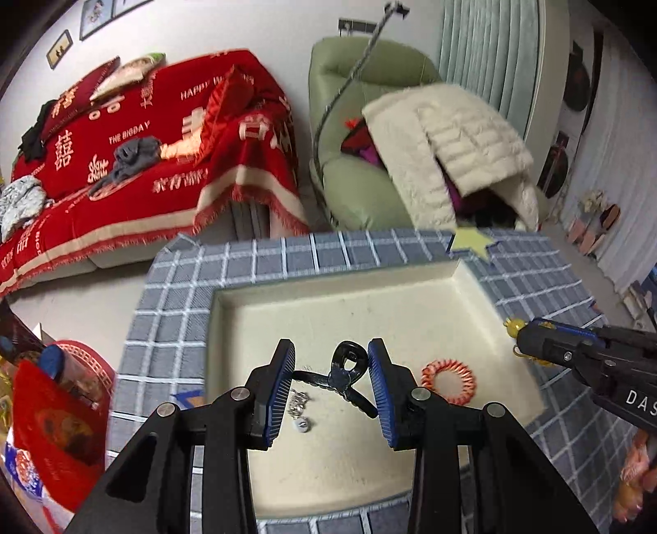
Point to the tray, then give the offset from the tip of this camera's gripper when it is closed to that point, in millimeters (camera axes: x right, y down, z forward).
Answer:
(472,325), offset (163, 16, 128)

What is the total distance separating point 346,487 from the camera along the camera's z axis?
0.482 ft

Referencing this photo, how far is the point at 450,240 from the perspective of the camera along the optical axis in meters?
0.36

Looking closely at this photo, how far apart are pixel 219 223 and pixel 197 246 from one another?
0.57 m

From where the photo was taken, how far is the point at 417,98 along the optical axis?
1.879 feet

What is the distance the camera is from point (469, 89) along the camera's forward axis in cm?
95.9

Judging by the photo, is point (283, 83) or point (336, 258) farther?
point (283, 83)

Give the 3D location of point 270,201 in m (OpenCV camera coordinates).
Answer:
(-0.200, -0.264, 0.792)

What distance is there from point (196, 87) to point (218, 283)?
1306mm

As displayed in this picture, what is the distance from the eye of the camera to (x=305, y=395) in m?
0.20

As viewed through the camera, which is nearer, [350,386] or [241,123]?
[350,386]

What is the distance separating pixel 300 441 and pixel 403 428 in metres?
0.14

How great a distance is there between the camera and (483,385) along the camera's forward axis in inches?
8.11

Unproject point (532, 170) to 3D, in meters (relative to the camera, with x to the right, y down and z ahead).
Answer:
(1.123, -0.618, 0.983)

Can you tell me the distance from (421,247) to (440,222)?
0.25 metres

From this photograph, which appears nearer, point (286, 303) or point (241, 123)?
point (286, 303)

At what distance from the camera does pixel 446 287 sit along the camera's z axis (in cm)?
29.7

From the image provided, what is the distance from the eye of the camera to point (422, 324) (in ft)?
0.84
